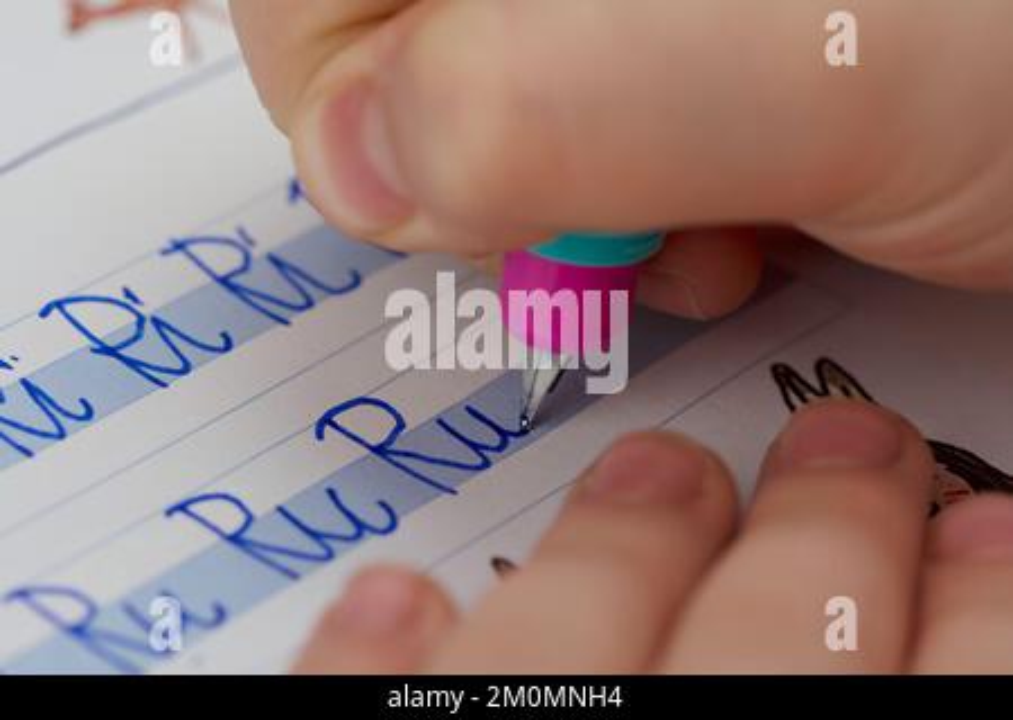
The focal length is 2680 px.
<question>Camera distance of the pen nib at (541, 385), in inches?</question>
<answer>Roughly 9.6 inches</answer>
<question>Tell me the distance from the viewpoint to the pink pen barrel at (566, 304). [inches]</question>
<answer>Roughly 9.3 inches</answer>
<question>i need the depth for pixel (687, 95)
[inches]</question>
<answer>Roughly 8.1 inches</answer>
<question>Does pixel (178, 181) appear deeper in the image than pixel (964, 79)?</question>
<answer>Yes</answer>
